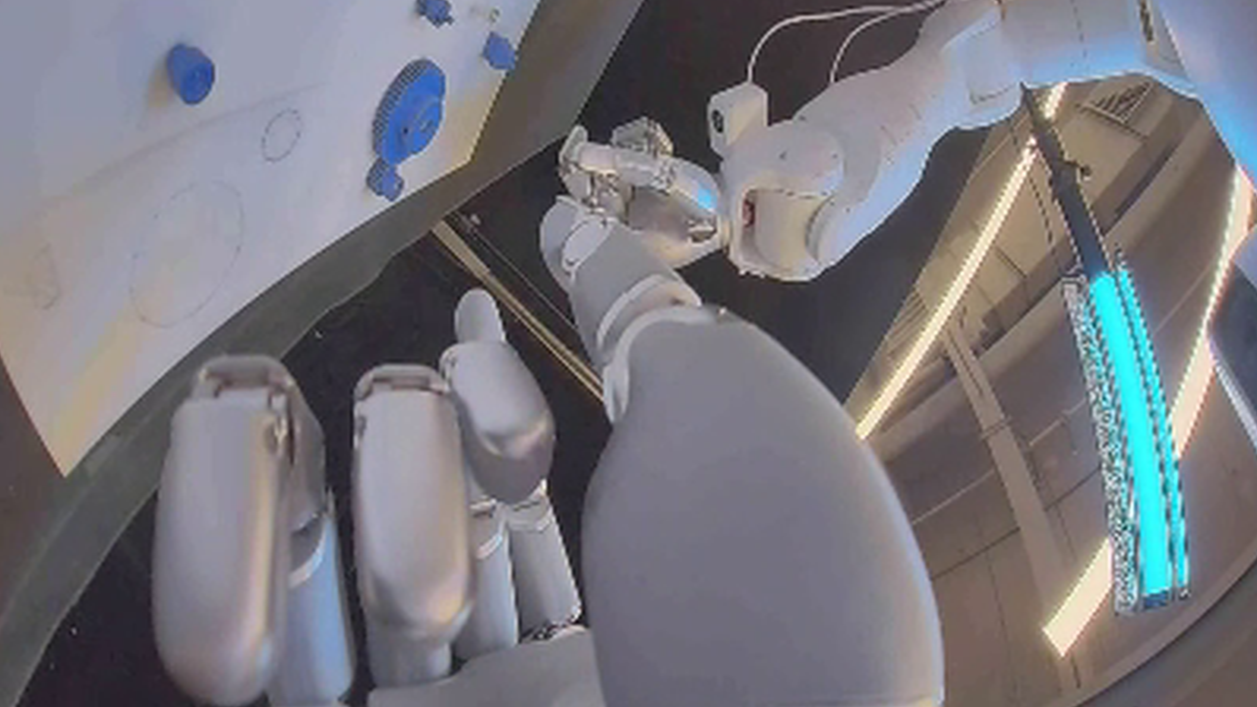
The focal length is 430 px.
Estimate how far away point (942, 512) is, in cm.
208.7
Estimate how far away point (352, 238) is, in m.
0.291
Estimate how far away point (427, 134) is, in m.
0.261
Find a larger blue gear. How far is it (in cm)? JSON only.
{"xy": [412, 108], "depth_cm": 23.4}
